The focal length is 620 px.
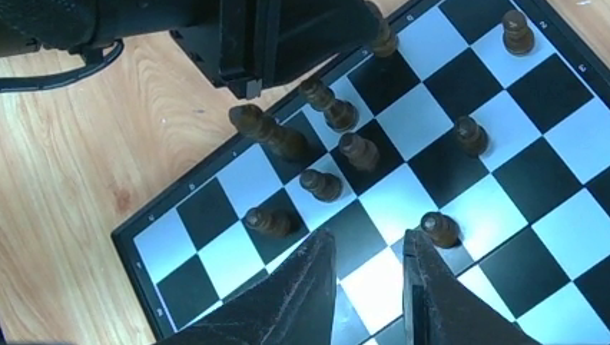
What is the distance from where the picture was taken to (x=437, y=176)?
30.8cm

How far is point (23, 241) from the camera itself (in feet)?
1.441

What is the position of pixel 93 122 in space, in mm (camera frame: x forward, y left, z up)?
(439, 141, 34)

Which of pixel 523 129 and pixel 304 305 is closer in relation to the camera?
pixel 304 305

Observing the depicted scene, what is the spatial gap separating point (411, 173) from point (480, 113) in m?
0.047

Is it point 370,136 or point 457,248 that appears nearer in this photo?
point 457,248

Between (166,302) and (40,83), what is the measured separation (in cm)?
15.4

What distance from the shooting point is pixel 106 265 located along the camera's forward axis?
0.405 meters

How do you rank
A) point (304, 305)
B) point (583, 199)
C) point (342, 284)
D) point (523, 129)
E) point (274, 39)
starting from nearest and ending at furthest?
1. point (304, 305)
2. point (274, 39)
3. point (583, 199)
4. point (523, 129)
5. point (342, 284)

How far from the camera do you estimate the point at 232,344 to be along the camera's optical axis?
0.269 feet

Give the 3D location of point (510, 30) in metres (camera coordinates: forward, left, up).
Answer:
(0.295, -0.102, 0.071)

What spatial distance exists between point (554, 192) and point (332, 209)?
11.5 cm

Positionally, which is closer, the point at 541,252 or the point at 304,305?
the point at 304,305

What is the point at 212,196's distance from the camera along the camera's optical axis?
364 millimetres

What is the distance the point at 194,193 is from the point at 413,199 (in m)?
0.132

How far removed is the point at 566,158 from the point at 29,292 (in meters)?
0.345

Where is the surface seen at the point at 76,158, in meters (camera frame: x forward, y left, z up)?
(0.437, 0.151, 0.010)

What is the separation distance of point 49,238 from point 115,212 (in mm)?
53

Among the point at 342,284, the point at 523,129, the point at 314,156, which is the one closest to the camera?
the point at 523,129

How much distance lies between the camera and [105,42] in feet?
0.742

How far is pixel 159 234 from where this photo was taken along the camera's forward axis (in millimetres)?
374

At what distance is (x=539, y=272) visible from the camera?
27.6cm

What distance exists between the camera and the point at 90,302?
403 mm
